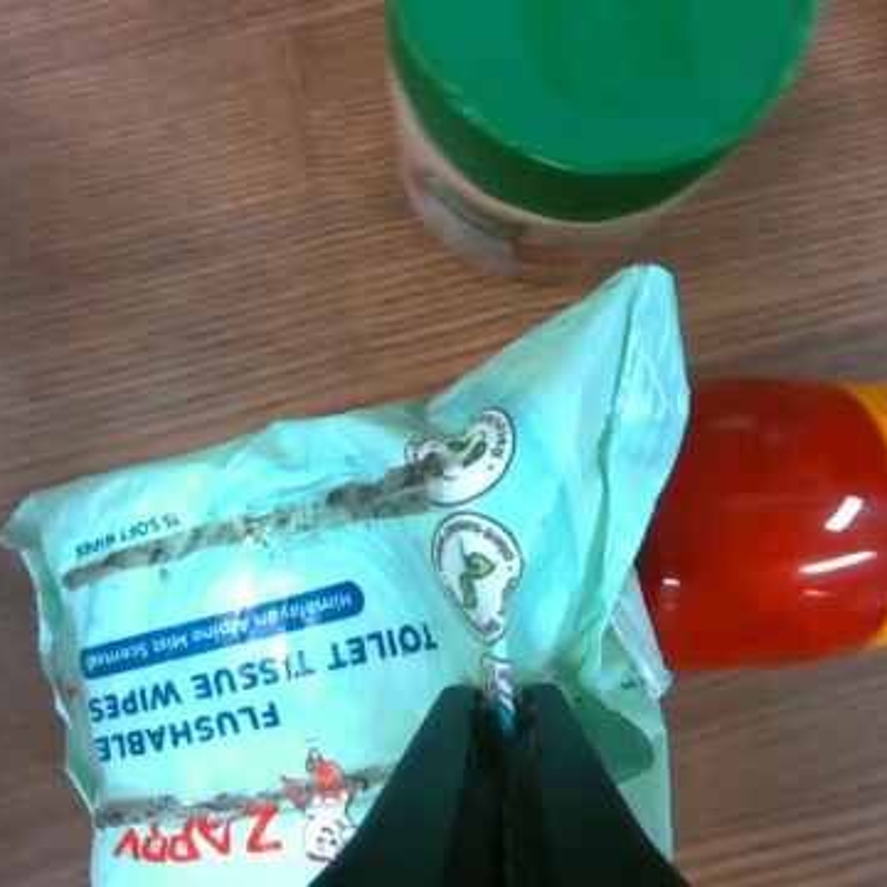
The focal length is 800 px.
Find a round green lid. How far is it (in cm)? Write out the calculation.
Pixel: (587, 99)
Opposite edges: (415, 110), (765, 110)
Apparent size = 765 - 415 = 350 px
True size ≈ 5.4 cm
Distance = focal length * true size / apparent size = 800 * 5.4 / 350 = 12.3 cm
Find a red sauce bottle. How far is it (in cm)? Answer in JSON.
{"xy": [883, 513], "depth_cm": 14.8}
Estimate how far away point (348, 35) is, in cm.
19.8
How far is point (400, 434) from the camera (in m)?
0.120
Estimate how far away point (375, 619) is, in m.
0.114
